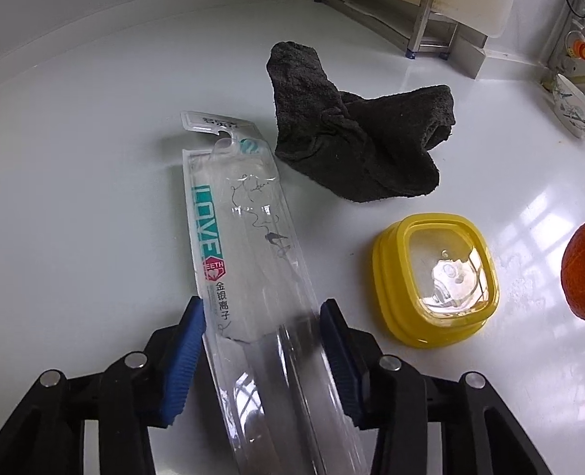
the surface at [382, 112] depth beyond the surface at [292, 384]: 2.7 centimetres
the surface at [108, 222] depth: 14.3 centimetres
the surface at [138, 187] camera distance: 15.6 centimetres
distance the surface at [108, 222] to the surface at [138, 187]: 2.8 centimetres
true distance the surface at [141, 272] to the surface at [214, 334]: 4.9 centimetres
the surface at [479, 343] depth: 13.2 centimetres
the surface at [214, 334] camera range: 11.9 centimetres
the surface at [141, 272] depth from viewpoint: 13.2 centimetres
